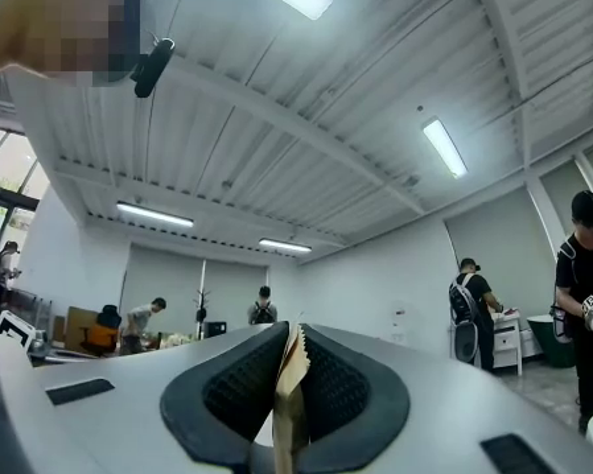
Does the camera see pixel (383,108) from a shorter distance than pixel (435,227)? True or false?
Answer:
true
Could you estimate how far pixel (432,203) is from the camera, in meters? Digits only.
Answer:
3.11
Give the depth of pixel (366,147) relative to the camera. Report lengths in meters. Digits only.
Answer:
2.07
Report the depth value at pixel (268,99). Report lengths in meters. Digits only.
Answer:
1.49
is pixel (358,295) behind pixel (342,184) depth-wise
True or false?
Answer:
true
